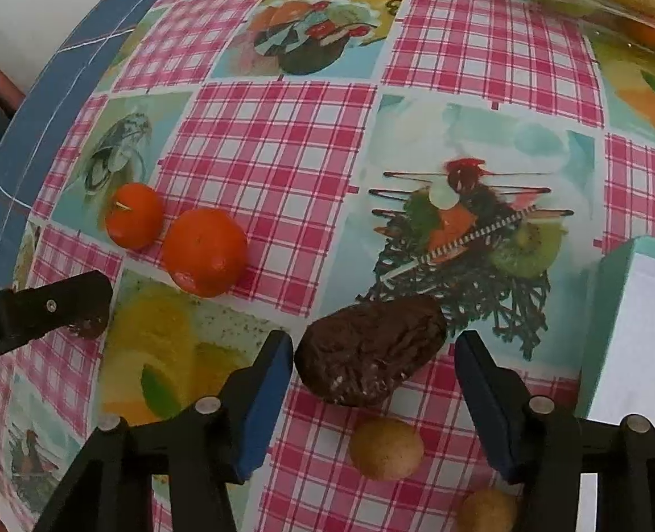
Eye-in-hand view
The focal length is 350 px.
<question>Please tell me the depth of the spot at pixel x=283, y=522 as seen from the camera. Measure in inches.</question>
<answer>Approximately 5.0 inches.</answer>
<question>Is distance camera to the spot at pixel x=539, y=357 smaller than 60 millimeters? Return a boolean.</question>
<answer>False</answer>
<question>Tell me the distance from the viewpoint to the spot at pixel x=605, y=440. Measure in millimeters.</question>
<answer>Approximately 56 millimeters.</answer>
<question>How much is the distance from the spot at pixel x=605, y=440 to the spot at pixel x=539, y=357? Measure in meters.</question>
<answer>Approximately 0.066 meters.</answer>
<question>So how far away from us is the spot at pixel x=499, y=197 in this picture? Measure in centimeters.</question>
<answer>Approximately 13.9 centimeters.</answer>
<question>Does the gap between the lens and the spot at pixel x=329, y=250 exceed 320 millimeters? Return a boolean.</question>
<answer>False</answer>
